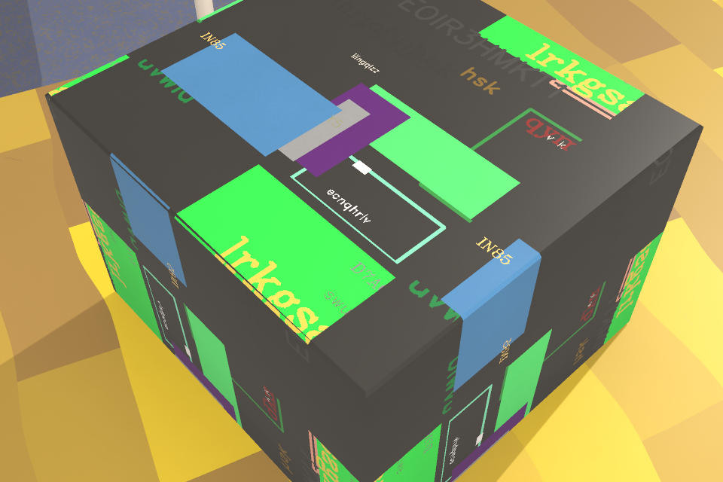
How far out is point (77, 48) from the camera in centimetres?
159.2

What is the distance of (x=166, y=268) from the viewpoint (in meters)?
0.23

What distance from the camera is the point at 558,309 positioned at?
224mm

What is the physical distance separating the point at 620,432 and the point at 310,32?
14.8 centimetres

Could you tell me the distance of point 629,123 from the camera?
22.1cm

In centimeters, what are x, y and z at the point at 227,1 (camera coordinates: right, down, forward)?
(-25.8, -46.3, 168.8)

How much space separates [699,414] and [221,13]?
185 millimetres

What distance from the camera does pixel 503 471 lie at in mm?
251

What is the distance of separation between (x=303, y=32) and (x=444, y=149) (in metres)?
0.06

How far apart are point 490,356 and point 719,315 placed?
117 millimetres

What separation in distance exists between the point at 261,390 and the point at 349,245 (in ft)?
0.17

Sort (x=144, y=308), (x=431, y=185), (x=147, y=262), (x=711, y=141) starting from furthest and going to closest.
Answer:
(x=711, y=141) → (x=144, y=308) → (x=147, y=262) → (x=431, y=185)

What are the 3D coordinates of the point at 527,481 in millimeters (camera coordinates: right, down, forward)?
(47, 68, 249)

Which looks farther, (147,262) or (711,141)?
(711,141)

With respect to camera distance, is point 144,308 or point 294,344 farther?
point 144,308

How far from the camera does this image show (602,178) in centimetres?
20.8

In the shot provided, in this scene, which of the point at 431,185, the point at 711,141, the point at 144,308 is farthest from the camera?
the point at 711,141

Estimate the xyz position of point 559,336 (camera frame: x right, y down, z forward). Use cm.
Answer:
(5.4, 2.6, 23.8)

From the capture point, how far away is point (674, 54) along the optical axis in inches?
14.89

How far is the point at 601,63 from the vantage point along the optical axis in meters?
0.37

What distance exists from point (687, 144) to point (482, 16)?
0.229ft

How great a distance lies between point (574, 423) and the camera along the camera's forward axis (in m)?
0.26
